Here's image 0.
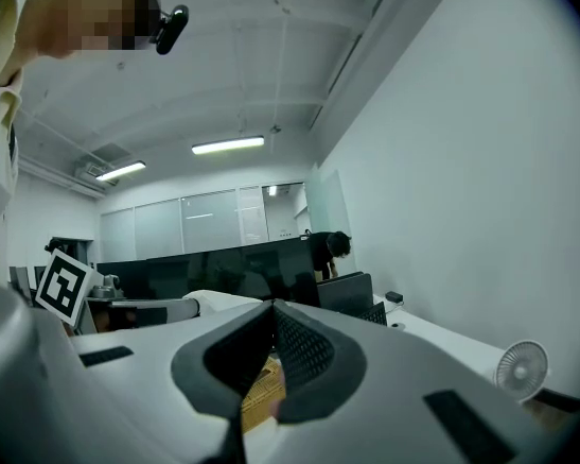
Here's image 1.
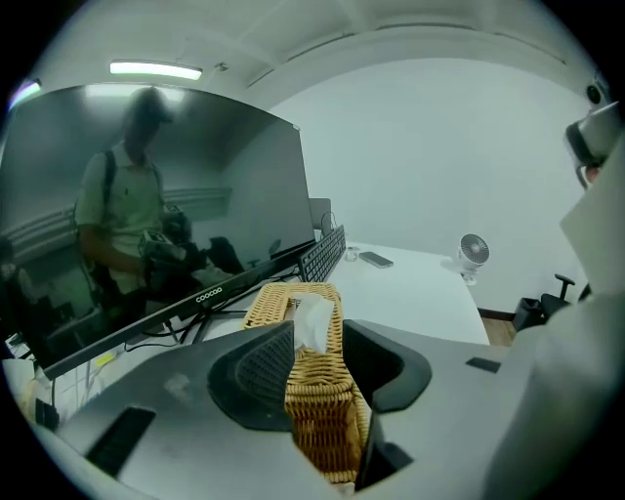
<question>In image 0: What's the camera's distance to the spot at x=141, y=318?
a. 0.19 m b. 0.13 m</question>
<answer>b.</answer>
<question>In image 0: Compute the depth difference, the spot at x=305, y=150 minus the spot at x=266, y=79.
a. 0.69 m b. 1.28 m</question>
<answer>b.</answer>
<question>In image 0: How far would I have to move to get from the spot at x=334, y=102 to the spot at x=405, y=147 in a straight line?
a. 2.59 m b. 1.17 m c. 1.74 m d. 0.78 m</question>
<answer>c.</answer>
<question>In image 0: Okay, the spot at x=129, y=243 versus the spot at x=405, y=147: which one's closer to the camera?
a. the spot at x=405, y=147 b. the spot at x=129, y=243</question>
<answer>a.</answer>
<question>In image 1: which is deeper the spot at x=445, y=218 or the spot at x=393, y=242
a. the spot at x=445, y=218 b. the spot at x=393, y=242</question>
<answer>b.</answer>
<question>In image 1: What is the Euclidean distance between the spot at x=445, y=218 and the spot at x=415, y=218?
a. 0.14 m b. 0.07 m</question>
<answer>a.</answer>
